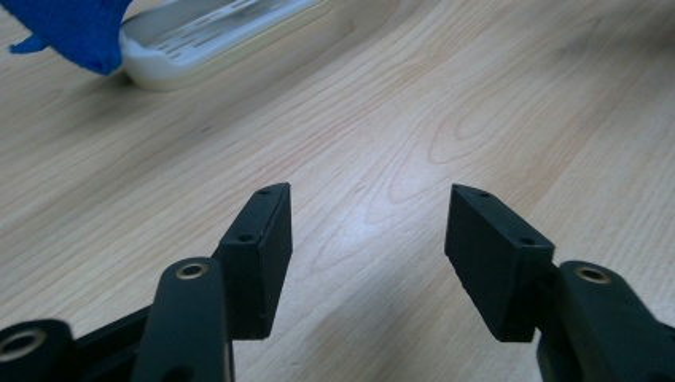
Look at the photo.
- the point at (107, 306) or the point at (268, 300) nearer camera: the point at (268, 300)
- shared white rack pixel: (207, 35)
